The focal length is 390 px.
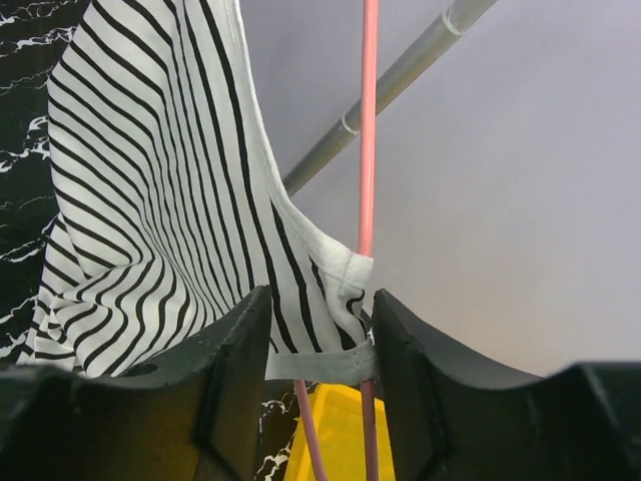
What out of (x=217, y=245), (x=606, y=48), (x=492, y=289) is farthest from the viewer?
(x=492, y=289)

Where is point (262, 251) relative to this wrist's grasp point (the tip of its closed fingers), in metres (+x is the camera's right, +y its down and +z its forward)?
(-0.028, -0.016, 0.043)

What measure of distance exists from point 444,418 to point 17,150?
54.5 cm

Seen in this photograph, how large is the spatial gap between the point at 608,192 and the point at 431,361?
363mm

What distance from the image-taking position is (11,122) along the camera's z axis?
0.45 metres

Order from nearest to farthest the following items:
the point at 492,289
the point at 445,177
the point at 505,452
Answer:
the point at 505,452 < the point at 445,177 < the point at 492,289

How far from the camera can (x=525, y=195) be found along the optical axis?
1.283ft

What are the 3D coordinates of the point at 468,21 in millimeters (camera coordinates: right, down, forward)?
(98, -153, 266)

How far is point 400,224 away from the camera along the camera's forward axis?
1.649ft

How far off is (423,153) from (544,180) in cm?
12.2

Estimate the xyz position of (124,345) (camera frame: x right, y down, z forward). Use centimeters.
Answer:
(-14.9, 7.5, 29.0)

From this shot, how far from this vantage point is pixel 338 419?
1.777ft

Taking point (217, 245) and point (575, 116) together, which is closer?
point (217, 245)

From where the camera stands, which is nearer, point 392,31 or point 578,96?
point 578,96

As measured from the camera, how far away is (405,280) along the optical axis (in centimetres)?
55.6

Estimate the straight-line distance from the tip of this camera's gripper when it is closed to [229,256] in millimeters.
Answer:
93

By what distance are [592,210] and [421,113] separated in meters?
0.19

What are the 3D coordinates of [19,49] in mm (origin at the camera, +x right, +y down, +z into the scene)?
(-378, -242, 482)

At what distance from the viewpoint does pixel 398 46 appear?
0.37 meters

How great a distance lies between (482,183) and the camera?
0.41 meters

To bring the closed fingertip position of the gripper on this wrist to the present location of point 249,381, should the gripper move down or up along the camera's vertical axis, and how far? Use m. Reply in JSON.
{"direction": "down", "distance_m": 0.019}

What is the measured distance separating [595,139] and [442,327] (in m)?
0.32

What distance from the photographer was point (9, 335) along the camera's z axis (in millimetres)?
382

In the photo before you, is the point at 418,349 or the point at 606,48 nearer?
the point at 418,349

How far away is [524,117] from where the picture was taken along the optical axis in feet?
1.15

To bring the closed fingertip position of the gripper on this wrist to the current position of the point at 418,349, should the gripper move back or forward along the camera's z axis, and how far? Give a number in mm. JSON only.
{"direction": "back", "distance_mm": 62}

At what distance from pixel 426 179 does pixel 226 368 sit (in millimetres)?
396
